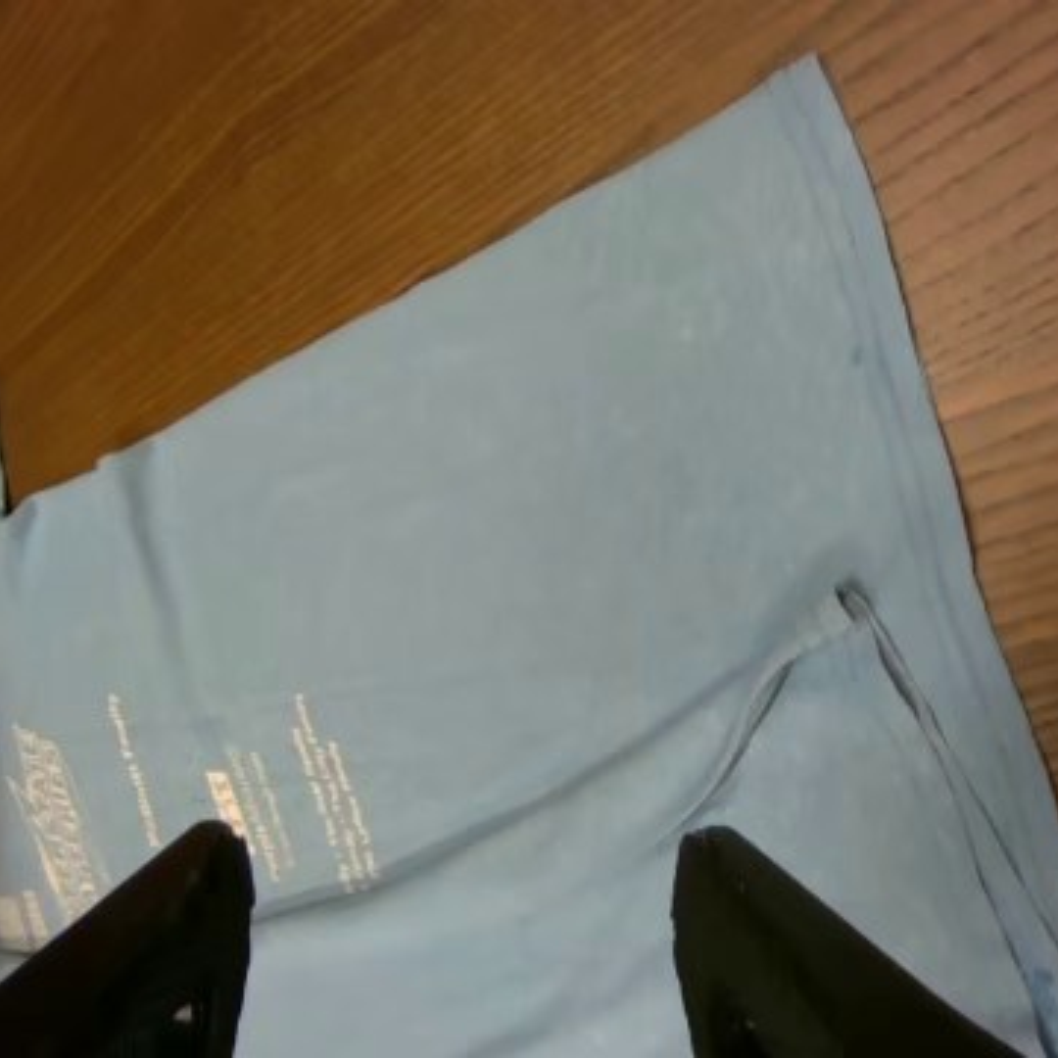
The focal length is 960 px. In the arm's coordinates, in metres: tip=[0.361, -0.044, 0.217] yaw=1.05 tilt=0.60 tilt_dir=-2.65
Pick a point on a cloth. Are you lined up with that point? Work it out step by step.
Cloth: at (451, 615)
Where the gripper would land if lowered straight down: (833, 562)
Offset right in the picture ≈ -0.136 m
Offset up in the picture ≈ -0.033 m
Picture right, in the arm's axes = (cos(yaw), sin(yaw)) = (cos(1.05), sin(1.05)) = (0.498, 0.867)
Picture up, in the arm's axes = (-sin(yaw), cos(yaw)) = (-0.867, 0.498)
Move = offset right * picture right + offset up * picture up = -0.136 * (0.498, 0.867) + (-0.033) * (-0.867, 0.498) = (-0.039, -0.134) m
Goal = tip + move = (0.361, -0.044) + (-0.039, -0.134) = (0.322, -0.178) m
Distance to move = sqrt((-0.039)^2 + (-0.134)^2) = 0.140 m
Lined up (within 0.02 m)? 0.140 >= 0.02, so no
